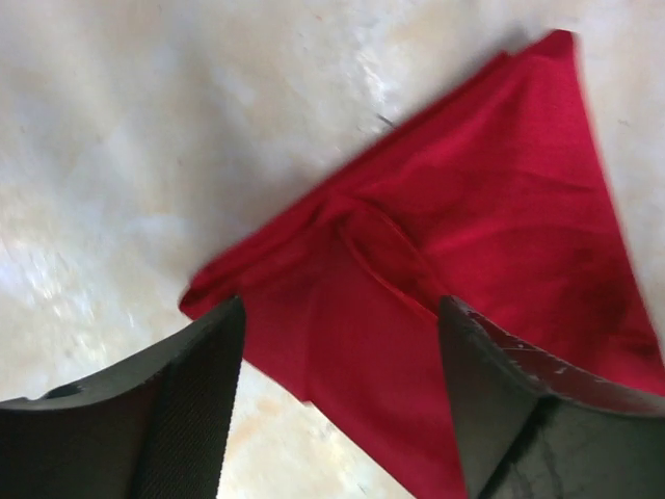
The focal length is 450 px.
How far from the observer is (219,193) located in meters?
0.16

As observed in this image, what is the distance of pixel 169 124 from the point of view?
14.5 centimetres

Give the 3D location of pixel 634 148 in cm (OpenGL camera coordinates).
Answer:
(13.8, 4.6, -20.1)

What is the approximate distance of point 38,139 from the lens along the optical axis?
0.14 meters

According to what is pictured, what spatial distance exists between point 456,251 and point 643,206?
105 millimetres

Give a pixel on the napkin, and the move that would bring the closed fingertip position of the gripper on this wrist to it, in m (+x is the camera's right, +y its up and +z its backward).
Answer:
(508, 199), offset (0.072, 0.041, -0.040)

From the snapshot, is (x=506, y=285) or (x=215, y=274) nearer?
(x=215, y=274)

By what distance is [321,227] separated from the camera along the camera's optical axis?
0.17 meters

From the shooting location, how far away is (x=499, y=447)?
0.09 m

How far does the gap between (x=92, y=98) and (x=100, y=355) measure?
9.2 centimetres

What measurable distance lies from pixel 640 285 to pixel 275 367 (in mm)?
200

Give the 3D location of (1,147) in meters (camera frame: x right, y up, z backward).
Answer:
(-0.099, 0.030, -0.134)

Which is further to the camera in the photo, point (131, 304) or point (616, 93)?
point (616, 93)

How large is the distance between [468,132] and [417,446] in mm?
156

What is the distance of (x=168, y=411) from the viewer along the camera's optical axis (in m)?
0.08

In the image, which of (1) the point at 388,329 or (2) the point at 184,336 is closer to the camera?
(2) the point at 184,336

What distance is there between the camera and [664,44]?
0.603 ft

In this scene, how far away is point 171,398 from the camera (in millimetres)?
84
